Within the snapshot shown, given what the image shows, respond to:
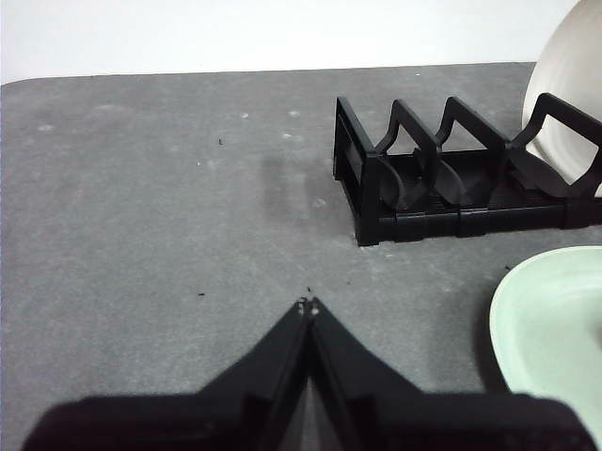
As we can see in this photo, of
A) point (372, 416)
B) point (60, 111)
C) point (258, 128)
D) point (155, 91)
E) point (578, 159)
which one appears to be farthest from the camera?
point (155, 91)

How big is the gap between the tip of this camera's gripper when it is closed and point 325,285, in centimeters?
16.3

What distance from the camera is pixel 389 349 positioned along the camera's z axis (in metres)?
0.251

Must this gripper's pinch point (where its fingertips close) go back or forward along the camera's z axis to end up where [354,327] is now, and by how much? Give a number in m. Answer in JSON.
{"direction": "forward", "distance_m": 0.133}

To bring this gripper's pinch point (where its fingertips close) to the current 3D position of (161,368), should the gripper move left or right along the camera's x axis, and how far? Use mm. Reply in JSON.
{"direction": "left", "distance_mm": 82}

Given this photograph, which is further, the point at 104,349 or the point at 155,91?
the point at 155,91

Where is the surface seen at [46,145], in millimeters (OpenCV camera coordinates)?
(-286, -89, 469)

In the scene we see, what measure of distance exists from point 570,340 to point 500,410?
24.0 centimetres

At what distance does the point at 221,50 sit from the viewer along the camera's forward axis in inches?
26.39

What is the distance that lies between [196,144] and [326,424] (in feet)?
1.384

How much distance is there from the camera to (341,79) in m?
0.663

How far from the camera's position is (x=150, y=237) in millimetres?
336

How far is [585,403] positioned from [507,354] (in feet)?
0.142

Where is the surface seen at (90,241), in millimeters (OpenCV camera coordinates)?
(-168, 12, 332)

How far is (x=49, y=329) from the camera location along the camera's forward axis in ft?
0.861

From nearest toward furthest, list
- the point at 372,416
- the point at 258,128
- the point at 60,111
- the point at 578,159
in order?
the point at 372,416 → the point at 578,159 → the point at 258,128 → the point at 60,111

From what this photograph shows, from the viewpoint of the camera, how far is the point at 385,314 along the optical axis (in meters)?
0.274

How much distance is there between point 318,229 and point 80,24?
530 mm

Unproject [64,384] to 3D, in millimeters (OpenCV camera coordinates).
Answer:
(-132, 86, 232)

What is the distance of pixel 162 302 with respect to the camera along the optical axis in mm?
281

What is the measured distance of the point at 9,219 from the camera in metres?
0.356

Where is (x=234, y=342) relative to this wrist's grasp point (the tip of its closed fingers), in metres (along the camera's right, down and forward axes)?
(-0.044, 0.043, 0.122)

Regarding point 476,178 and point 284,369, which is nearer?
point 284,369

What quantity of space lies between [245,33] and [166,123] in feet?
0.770

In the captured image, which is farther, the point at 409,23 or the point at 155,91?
the point at 409,23

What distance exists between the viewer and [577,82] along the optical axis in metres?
0.401

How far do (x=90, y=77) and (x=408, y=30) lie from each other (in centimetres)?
50.9
